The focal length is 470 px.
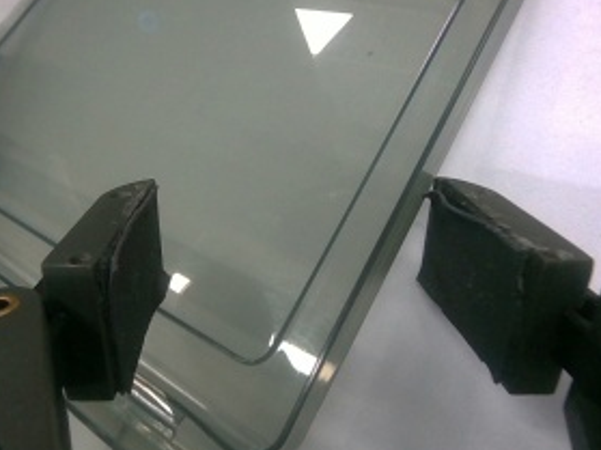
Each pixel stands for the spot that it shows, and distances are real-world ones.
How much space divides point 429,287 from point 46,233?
127mm

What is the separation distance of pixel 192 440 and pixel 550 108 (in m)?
0.116

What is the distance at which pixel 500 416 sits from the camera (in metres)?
0.096

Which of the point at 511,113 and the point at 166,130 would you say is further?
the point at 166,130

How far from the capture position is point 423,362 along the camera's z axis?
104 millimetres

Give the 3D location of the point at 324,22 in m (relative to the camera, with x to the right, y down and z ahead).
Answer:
(0.007, -0.060, 0.140)

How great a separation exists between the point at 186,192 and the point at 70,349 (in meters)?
0.076

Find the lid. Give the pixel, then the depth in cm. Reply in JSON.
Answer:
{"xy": [235, 128], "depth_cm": 14.1}

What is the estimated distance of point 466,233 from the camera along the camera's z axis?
82mm

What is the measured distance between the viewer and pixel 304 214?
12.4cm

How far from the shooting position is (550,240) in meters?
0.072

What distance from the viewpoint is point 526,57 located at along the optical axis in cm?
11.6

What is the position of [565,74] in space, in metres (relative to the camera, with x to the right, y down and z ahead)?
(0.060, -0.034, 0.112)

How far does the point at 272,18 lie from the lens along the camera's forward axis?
0.486ft

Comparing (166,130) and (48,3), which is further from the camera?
(48,3)

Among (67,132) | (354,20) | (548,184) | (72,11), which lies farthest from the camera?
(72,11)

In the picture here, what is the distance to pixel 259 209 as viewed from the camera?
12.9 centimetres

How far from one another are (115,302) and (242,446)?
59 millimetres
